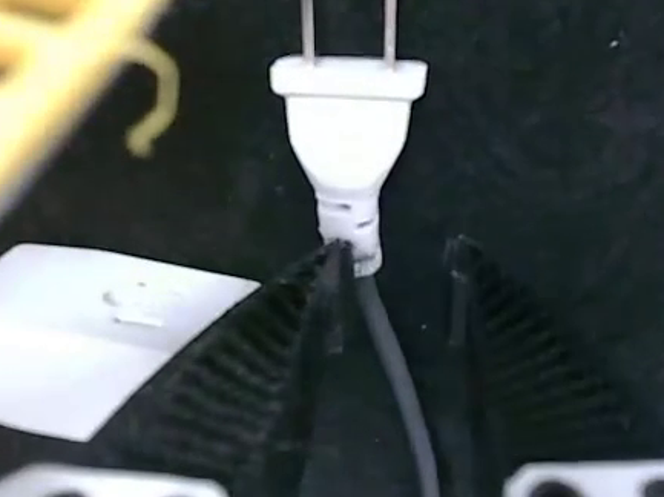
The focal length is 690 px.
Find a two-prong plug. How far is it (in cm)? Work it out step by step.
Position in the image: (348, 108)
Endpoints: (282, 97), (408, 129)
Size in the image = √((408 - 282)² + (129 - 97)²) = 130 px
Actual size ≈ 2.1 cm
Depth = focal length · actual size / size in the image = 690 · 2.1 / 130 = 11.1 cm
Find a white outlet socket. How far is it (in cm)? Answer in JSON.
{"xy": [77, 338], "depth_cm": 10.4}
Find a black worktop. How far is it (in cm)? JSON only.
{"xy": [660, 46], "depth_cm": 11.3}
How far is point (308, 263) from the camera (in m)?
0.118
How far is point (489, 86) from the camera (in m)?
0.116
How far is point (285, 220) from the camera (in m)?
0.127
